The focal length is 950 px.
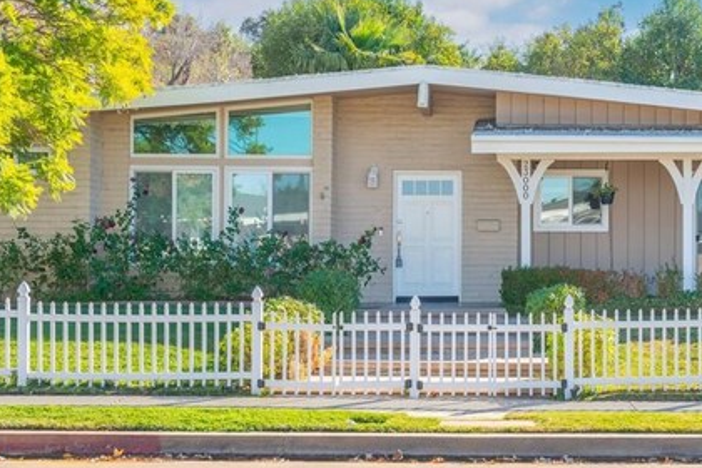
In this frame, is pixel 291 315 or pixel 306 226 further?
pixel 306 226

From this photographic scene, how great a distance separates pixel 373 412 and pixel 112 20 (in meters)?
7.13

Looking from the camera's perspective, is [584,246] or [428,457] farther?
[584,246]

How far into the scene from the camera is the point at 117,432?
907cm

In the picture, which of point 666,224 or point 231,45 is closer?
point 666,224

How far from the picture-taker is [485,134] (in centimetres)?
1583

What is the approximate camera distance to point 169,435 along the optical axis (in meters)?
8.94

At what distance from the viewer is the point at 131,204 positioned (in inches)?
688

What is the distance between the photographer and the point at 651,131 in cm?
1612

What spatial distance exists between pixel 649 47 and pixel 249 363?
2922 cm

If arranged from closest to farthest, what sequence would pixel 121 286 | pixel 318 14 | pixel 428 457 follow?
pixel 428 457 → pixel 121 286 → pixel 318 14

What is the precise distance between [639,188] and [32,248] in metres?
11.1

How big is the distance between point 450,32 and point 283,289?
29263 millimetres

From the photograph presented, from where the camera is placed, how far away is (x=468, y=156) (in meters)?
17.6

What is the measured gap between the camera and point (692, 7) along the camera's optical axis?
35.8 m

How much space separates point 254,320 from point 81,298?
21.9 feet

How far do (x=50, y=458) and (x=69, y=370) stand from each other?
240 cm

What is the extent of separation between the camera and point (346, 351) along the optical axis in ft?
42.9

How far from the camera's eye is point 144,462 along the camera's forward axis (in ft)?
28.4

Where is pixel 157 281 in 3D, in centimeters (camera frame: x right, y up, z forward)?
(-343, -85, 1718)

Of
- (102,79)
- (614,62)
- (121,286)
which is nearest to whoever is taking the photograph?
(102,79)

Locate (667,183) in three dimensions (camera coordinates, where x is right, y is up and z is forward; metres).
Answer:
(5.92, 0.96, 17.43)

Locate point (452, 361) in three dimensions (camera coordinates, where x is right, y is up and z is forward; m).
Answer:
(1.22, -1.54, 11.37)
